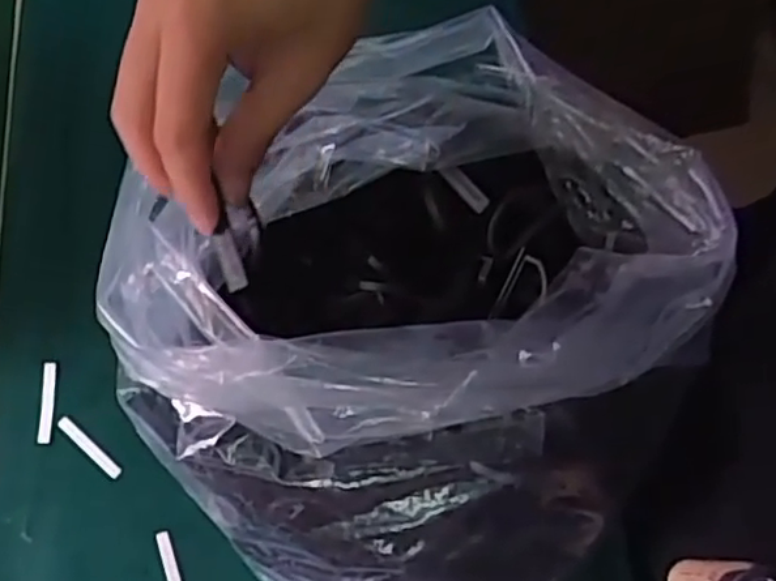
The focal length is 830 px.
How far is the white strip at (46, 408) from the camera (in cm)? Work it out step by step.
Opposite edges: (51, 361), (43, 445)
Real span ≈ 4.7 cm
Span in the image = √((51 - 43)² + (445 - 361)²) = 84 px
Distance = focal length × real span / span in the image = 830 × 4.7 / 84 = 46.4 cm
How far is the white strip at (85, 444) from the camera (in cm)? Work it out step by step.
Opposite edges: (59, 419), (119, 476)
Real span ≈ 4.6 cm
Span in the image = √((119 - 59)² + (476 - 419)²) = 83 px
Distance = focal length × real span / span in the image = 830 × 4.6 / 83 = 46.0 cm
